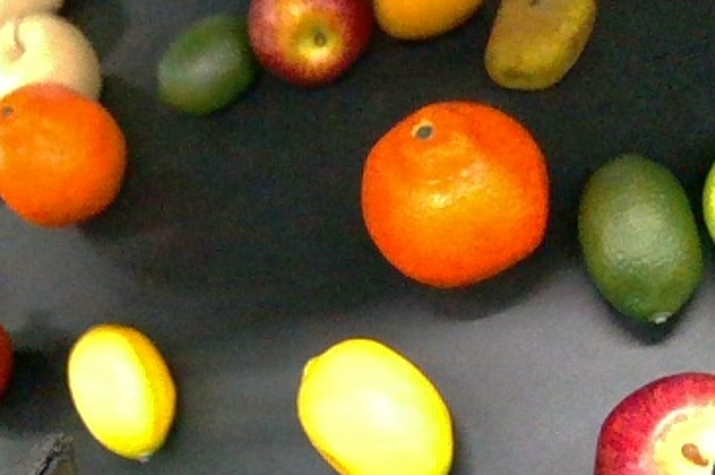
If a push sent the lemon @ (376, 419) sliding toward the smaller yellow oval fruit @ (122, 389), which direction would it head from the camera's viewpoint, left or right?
left

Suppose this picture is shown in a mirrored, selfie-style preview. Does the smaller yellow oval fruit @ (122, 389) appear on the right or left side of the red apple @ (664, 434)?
right

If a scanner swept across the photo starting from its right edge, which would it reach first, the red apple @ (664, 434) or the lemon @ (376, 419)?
the red apple

